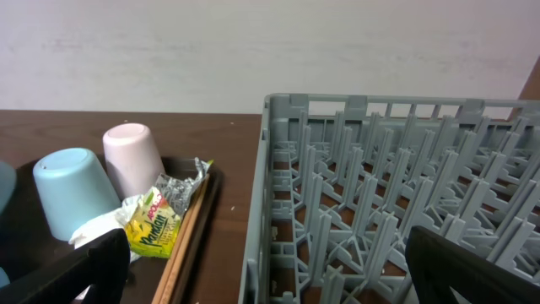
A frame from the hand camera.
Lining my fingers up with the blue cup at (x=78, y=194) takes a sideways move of 7.7 in left.
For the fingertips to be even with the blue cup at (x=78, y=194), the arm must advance 6.3 in.
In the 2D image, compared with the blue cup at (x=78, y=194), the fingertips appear lower.
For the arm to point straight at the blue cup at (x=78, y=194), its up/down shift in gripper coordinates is 3.3 in down.
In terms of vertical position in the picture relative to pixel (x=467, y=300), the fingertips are further up.
